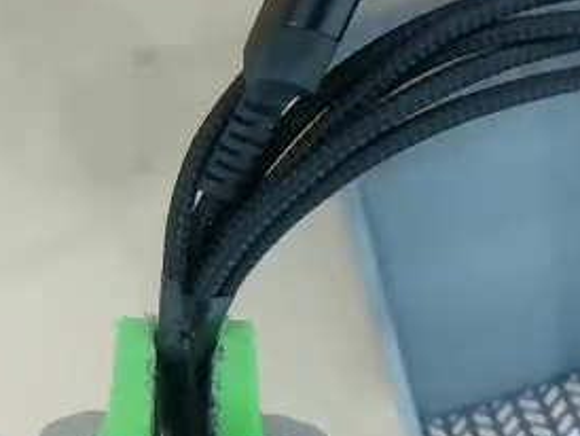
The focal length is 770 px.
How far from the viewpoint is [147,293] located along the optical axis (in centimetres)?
41.9

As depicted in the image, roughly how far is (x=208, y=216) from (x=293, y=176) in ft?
0.05

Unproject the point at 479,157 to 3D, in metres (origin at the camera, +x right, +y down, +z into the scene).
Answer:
(0.099, -0.031, 0.393)

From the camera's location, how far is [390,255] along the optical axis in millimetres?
419

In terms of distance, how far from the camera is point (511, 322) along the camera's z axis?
462 millimetres

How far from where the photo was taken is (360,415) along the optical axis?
49.6 centimetres

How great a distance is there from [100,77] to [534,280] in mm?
276

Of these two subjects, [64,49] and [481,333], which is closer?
[64,49]

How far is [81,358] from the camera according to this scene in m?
0.44

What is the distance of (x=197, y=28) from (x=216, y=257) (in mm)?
235

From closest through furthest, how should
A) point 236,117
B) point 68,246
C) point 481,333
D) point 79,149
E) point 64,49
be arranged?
1. point 236,117
2. point 64,49
3. point 79,149
4. point 68,246
5. point 481,333

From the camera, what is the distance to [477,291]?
17.48 inches

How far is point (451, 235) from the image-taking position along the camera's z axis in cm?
41.8

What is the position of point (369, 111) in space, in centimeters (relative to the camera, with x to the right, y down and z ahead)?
(1.3, -1.7, 12.1)

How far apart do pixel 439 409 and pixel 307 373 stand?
0.10m

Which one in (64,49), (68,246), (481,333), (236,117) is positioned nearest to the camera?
(236,117)

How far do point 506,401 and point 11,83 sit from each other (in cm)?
36.5

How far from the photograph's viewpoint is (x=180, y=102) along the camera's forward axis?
359 millimetres

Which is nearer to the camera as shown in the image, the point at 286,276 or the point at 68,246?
the point at 68,246

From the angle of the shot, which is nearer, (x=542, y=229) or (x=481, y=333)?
(x=542, y=229)

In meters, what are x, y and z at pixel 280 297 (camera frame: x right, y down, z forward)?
(-0.005, 0.045, 0.432)

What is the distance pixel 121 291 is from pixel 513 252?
0.22m

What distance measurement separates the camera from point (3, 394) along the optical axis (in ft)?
1.47
